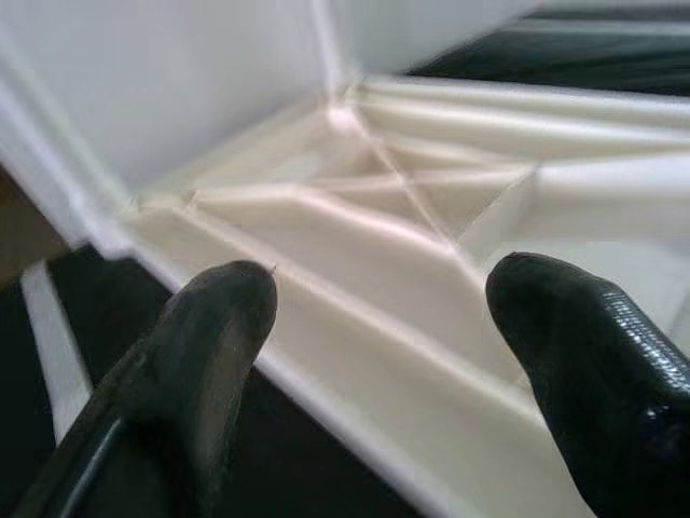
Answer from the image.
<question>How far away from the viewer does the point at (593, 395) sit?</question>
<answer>Depth: 2.6 in.</answer>
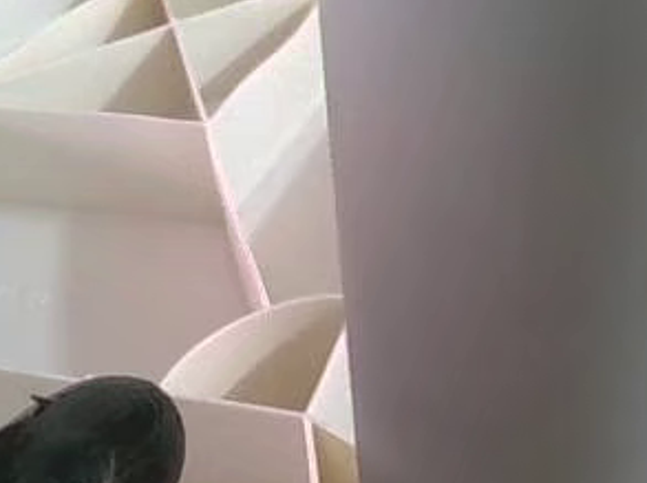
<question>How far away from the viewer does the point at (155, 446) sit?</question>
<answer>Depth: 3.3 in.</answer>
